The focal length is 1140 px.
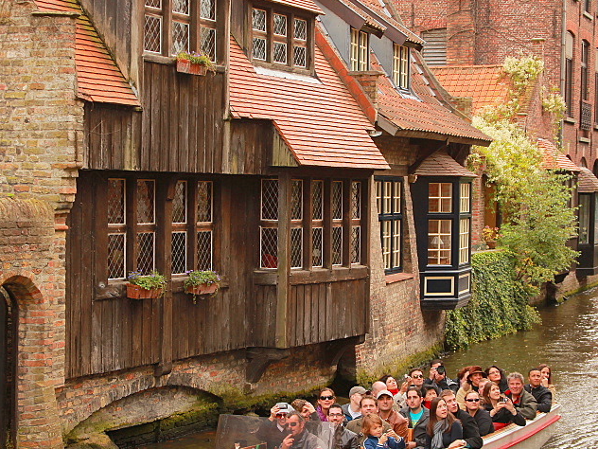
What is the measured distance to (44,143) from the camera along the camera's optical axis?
13.3 metres

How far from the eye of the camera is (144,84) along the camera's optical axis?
14.1 meters

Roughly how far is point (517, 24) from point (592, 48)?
18.0ft

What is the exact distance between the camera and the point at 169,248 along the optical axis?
14.9m

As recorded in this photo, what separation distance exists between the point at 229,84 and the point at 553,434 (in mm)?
7190

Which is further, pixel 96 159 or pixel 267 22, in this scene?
pixel 267 22

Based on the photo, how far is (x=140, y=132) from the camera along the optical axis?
14.1 meters

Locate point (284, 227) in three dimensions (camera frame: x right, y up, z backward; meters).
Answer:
(-0.21, -0.05, -16.35)

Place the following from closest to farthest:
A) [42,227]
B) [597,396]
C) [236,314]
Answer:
[42,227] → [236,314] → [597,396]

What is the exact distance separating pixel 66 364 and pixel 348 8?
9369mm

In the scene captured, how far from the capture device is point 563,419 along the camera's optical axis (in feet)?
60.5

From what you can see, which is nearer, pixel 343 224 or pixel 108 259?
pixel 108 259

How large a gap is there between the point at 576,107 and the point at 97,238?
27528 mm

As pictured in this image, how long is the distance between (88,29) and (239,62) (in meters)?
3.11

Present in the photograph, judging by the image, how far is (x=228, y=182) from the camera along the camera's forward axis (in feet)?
53.3

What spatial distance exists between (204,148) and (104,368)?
3232 mm

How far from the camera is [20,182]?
13415mm

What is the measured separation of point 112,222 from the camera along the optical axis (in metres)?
14.3

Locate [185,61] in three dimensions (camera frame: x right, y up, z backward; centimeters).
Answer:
(-145, 209, -1461)

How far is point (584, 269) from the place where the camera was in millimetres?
36942

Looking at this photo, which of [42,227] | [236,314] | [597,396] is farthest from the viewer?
[597,396]

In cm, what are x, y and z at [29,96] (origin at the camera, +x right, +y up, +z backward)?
(-316, 150, -1339)

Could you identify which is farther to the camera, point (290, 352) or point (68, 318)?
point (290, 352)
